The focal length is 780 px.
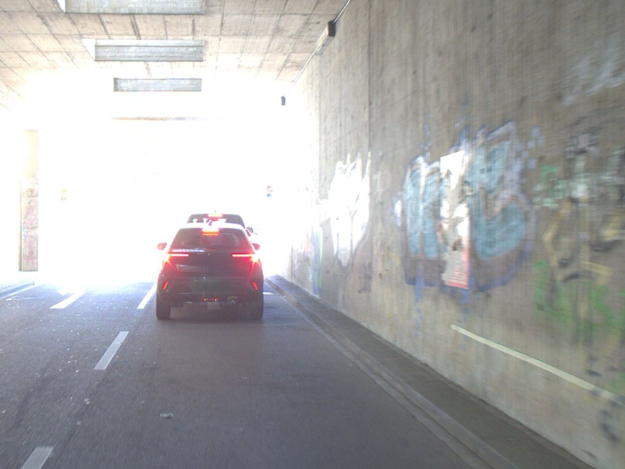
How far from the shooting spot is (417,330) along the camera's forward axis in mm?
8878

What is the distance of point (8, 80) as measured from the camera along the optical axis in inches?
719

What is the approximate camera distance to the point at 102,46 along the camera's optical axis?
16.6 metres

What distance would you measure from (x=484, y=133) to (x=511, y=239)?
106 centimetres

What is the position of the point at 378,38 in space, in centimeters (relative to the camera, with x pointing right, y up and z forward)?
(90, 257, 1084)

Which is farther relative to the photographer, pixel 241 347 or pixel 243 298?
pixel 243 298

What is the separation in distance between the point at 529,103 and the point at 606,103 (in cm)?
113

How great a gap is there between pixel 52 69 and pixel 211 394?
1220cm

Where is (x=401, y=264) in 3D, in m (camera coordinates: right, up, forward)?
(1.08, -0.35, 9.61)

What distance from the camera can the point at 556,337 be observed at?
18.1 feet

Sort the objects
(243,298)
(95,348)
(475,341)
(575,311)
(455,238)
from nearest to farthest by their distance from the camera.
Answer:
(575,311), (475,341), (455,238), (95,348), (243,298)

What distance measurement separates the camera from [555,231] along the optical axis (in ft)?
18.0

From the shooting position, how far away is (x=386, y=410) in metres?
6.74

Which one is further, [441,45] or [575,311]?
[441,45]

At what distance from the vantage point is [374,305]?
1095cm

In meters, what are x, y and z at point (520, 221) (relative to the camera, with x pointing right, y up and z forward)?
(1.59, 0.10, 6.07)

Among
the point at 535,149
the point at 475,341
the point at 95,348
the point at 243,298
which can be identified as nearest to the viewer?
the point at 535,149

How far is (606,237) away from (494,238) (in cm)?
172

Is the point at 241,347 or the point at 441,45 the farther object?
the point at 241,347

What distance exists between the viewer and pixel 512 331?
6.23 metres

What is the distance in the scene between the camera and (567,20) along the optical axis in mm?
5303

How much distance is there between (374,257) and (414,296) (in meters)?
2.06

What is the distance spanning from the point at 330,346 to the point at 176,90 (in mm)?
12215
